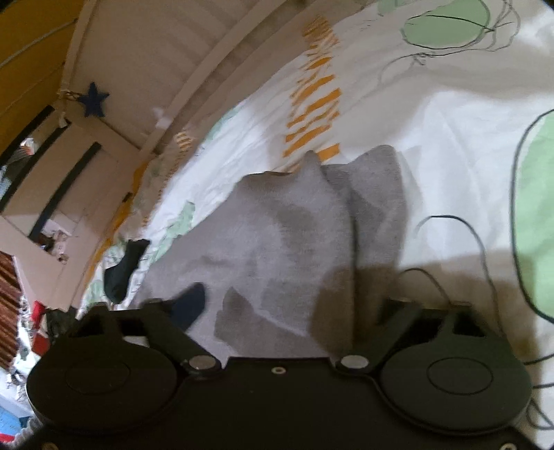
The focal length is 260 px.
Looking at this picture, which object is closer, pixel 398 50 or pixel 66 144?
pixel 398 50

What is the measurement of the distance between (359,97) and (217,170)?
1.218 feet

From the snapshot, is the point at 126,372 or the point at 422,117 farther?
the point at 422,117

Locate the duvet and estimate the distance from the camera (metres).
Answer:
[450, 138], 0.119 metres

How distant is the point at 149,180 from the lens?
121.9cm

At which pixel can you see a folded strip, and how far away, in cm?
(377, 215), 13.0 cm

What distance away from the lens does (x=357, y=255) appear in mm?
127

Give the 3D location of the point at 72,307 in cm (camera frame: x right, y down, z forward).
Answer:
(-104.0, 40.2, 93.3)

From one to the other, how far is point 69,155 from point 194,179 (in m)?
1.133

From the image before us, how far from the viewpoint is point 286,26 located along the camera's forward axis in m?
0.747

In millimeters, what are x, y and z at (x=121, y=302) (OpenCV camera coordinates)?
(-482, 225, 652)

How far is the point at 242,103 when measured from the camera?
26.48 inches

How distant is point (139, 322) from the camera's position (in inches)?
2.97

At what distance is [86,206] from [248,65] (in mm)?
1114

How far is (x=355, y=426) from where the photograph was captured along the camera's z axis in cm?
3.7

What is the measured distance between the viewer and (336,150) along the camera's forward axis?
216mm

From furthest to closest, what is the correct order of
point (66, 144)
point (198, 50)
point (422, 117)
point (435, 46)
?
point (66, 144) → point (198, 50) → point (435, 46) → point (422, 117)

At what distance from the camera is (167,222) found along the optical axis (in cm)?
69.5

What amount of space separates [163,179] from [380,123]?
45.39 inches
